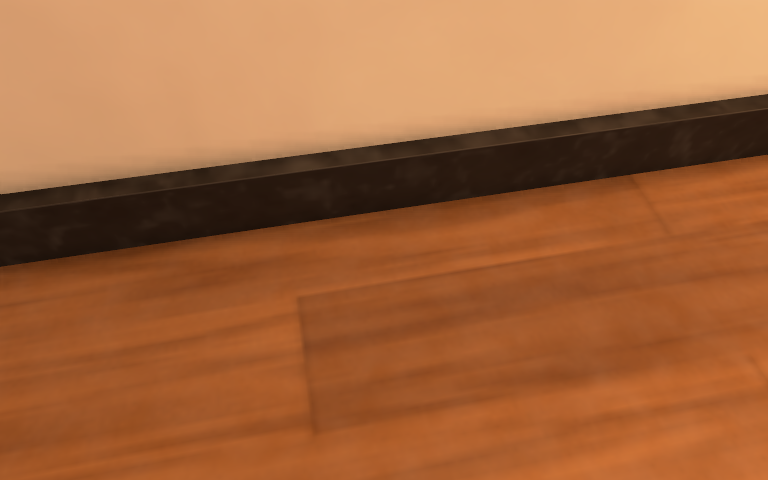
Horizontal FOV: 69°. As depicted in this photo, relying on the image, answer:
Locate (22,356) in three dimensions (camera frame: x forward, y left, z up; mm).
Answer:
(650, 424, -137)

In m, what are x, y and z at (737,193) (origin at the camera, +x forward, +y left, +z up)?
(0.819, -0.523, 0.069)

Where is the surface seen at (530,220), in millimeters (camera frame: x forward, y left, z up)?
(784, -207, 28)

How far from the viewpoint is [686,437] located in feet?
1.954

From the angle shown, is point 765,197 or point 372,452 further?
point 765,197

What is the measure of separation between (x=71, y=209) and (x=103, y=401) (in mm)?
235

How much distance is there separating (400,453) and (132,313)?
1.214ft

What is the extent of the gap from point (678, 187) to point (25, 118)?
86.0 centimetres

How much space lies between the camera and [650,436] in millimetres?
596

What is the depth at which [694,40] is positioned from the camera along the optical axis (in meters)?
0.701

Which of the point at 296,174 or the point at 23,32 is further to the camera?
the point at 296,174

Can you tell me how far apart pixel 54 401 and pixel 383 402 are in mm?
366

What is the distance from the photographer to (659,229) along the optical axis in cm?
77.5

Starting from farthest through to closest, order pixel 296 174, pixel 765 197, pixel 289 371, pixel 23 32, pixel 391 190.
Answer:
pixel 765 197 → pixel 391 190 → pixel 296 174 → pixel 289 371 → pixel 23 32

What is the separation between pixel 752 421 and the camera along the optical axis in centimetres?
60.7

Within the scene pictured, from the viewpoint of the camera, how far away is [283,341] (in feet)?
2.178

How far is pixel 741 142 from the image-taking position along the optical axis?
832 mm

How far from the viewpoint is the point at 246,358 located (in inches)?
25.59

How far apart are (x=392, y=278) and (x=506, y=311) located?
150 millimetres

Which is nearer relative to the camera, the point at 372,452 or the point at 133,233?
the point at 372,452

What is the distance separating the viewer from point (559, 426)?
0.602m

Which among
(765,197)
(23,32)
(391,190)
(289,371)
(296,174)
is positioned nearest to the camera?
(23,32)

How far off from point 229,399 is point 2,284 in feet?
1.157
